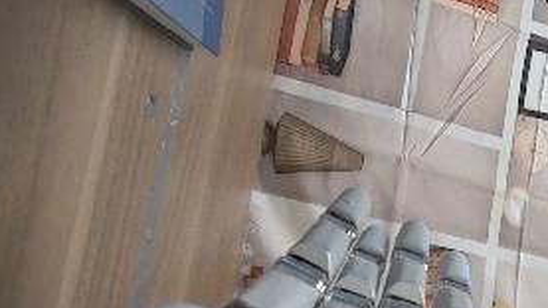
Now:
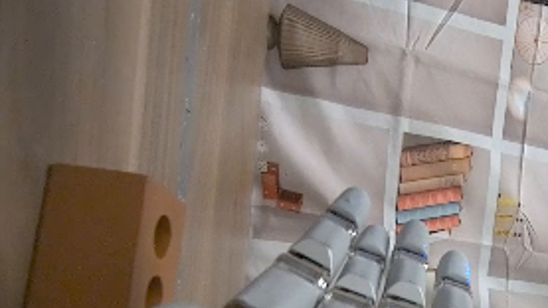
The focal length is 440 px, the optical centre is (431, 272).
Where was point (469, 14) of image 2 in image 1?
[466, 125]
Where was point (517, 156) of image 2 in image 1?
[513, 264]
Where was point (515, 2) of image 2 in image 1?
[512, 115]
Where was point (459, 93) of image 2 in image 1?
[455, 200]
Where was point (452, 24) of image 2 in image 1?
[448, 134]
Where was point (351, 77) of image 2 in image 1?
[344, 183]
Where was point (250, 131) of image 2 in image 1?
[234, 235]
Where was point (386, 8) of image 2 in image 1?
[383, 118]
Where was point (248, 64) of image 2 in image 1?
[236, 173]
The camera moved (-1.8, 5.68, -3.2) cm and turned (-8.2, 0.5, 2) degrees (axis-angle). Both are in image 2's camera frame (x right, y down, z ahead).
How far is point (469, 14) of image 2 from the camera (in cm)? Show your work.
Same point in image 1: (466, 125)
Lens distortion: small, but non-square pixels can throw off triangulation
Depth ≈ 63.9 cm
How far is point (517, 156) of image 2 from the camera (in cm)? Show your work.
Same point in image 1: (513, 264)
Lens distortion: small, but non-square pixels can throw off triangulation
Depth ≈ 68.0 cm
